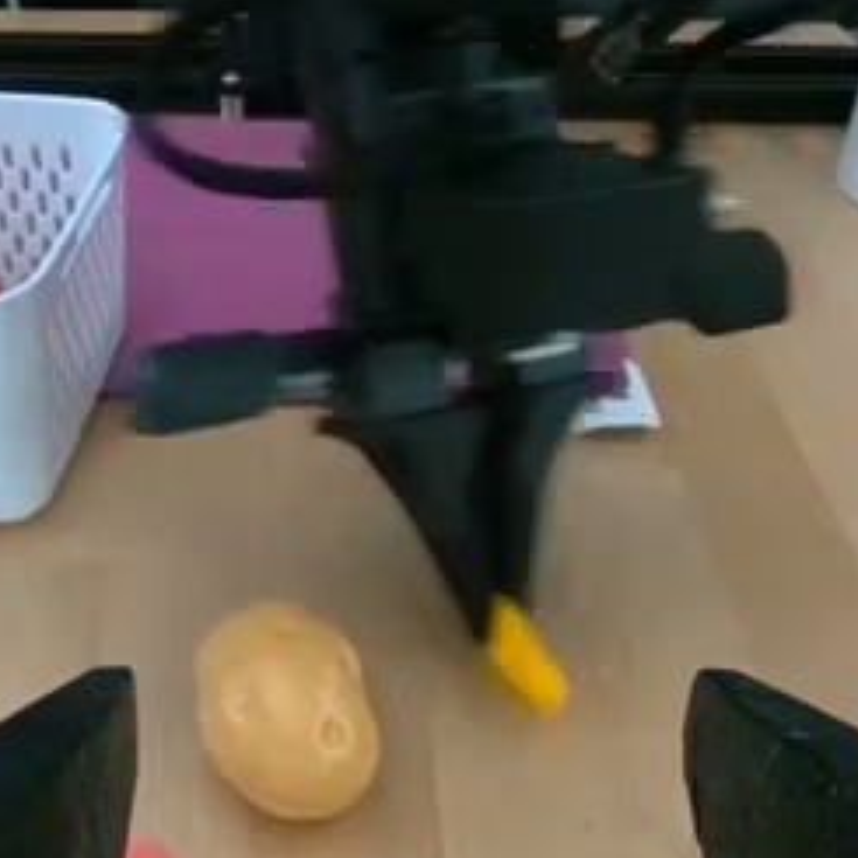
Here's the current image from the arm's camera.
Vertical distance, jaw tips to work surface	15.4 centimetres.
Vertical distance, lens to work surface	24.1 centimetres.
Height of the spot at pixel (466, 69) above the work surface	14.2 centimetres.
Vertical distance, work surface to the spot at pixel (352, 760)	2.3 centimetres.
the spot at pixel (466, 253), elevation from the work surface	11.9 centimetres.
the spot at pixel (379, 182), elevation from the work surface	12.0 centimetres.
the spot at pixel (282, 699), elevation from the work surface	3.1 centimetres.
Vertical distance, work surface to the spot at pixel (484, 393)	7.0 centimetres.
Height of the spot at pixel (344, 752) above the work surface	2.5 centimetres.
